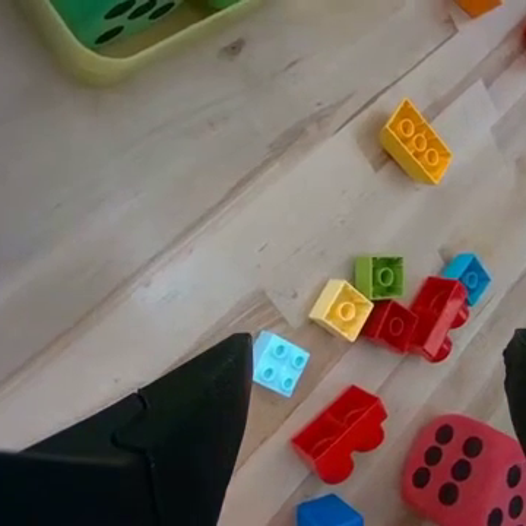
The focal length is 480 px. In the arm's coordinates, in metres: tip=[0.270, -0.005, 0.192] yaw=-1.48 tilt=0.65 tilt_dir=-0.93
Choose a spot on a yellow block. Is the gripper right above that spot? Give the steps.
Yellow block: at (341, 309)
Going straight down, the gripper lands at: (166, 293)
Gap right in the image ~ 0.114 m
Gap up in the image ~ -0.015 m
Image right, in the arm's axes = (cos(yaw), sin(yaw)) = (cos(-1.48), sin(-1.48)) = (0.091, -0.996)
Image up, in the arm's axes = (-sin(yaw), cos(yaw)) = (0.996, 0.091)
Move = gap right * image right + gap up * image up = 0.114 * (0.091, -0.996) + (-0.015) * (0.996, 0.091) = (-0.005, -0.115) m
Target = tip + move = (0.270, -0.005) + (-0.005, -0.115) = (0.265, -0.120) m
Distance to move = sqrt((-0.005)**2 + (-0.115)**2) = 0.115 m
Lined up (within 0.02 m)? 0.115 >= 0.02, so no
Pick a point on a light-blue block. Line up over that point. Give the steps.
Light-blue block: at (279, 358)
Going straight down, the gripper lands at: (166, 293)
Gap right in the image ~ 0.065 m
Gap up in the image ~ -0.044 m
Image right, in the arm's axes = (cos(yaw), sin(yaw)) = (cos(-1.48), sin(-1.48)) = (0.091, -0.996)
Image up, in the arm's axes = (-sin(yaw), cos(yaw)) = (0.996, 0.091)
Move = gap right * image right + gap up * image up = 0.065 * (0.091, -0.996) + (-0.044) * (0.996, 0.091) = (-0.038, -0.069) m
Target = tip + move = (0.270, -0.005) + (-0.038, -0.069) = (0.232, -0.074) m
Distance to move = sqrt((-0.038)**2 + (-0.069)**2) = 0.079 m
Lined up already (within 0.02 m)? 0.079 >= 0.02, so no
